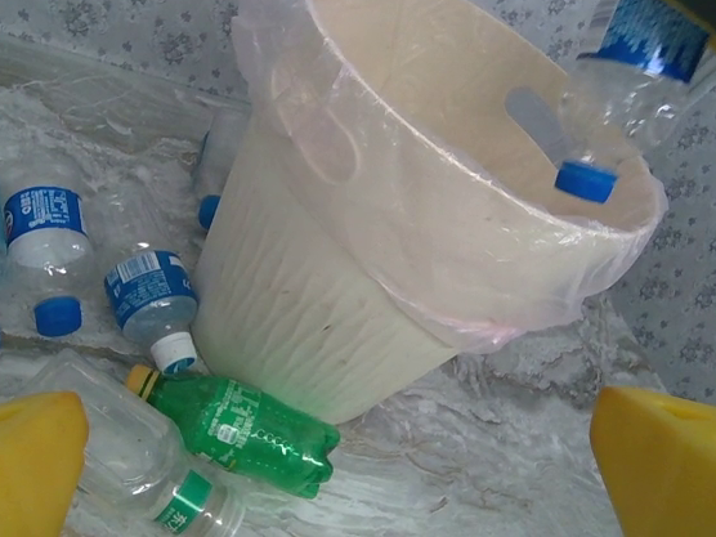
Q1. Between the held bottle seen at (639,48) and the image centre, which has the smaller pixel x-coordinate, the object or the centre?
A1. The centre.

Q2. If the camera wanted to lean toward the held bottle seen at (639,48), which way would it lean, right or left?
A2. Right.

